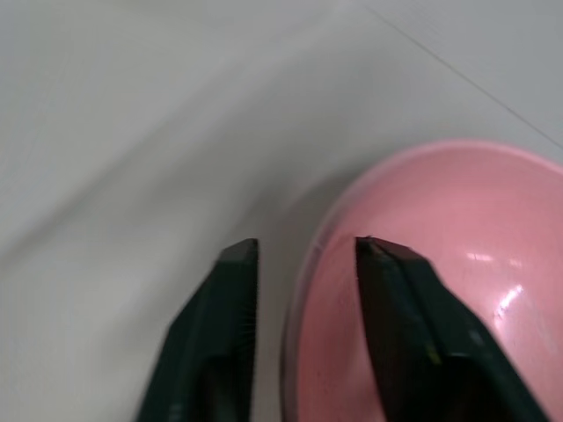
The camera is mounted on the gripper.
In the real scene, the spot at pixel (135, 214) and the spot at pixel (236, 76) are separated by eighty-four millimetres, point to point.
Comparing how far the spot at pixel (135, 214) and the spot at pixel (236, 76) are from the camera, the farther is the spot at pixel (236, 76).
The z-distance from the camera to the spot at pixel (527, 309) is one hundred thirty millimetres.
